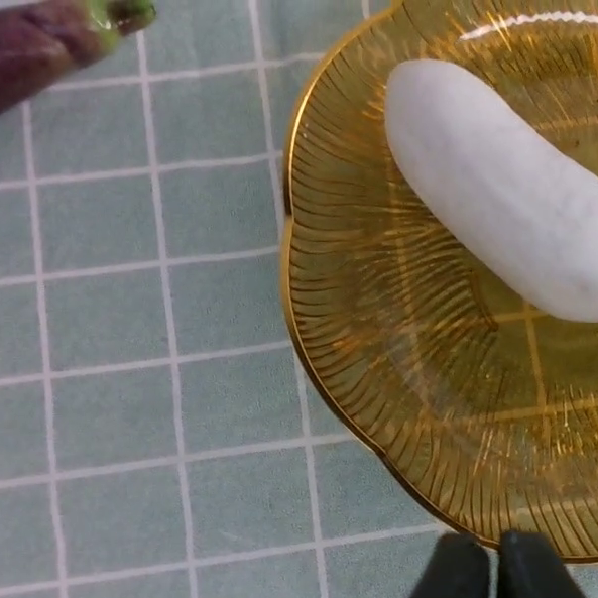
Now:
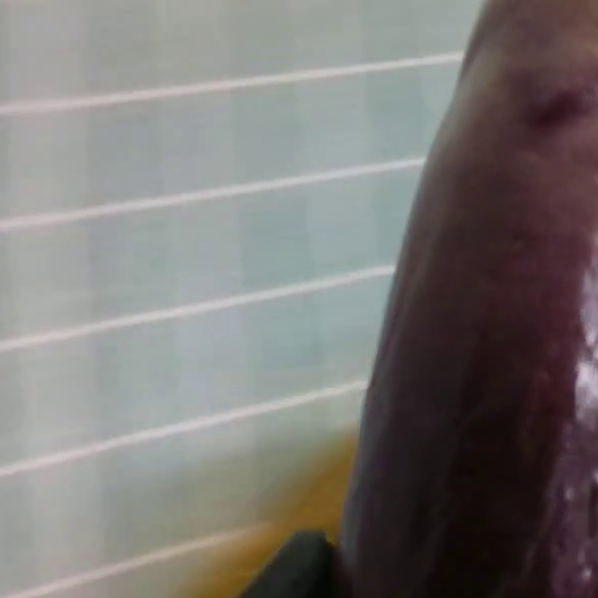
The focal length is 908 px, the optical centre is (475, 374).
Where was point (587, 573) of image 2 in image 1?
moved
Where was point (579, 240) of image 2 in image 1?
moved
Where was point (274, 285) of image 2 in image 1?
out of view
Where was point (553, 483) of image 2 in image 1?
moved
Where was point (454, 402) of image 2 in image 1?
moved
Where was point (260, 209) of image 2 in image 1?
out of view
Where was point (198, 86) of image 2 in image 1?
out of view
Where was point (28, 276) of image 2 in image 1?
out of view
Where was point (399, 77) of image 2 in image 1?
out of view
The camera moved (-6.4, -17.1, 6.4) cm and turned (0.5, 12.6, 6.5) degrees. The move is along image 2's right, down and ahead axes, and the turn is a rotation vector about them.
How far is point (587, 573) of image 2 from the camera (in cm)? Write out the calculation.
Match in image 1: it moved, so can't triangulate
Estimated depth ≈ 8.3 cm
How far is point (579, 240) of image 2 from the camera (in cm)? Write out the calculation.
Match in image 1: it moved, so can't triangulate
Estimated depth ≈ 8.6 cm
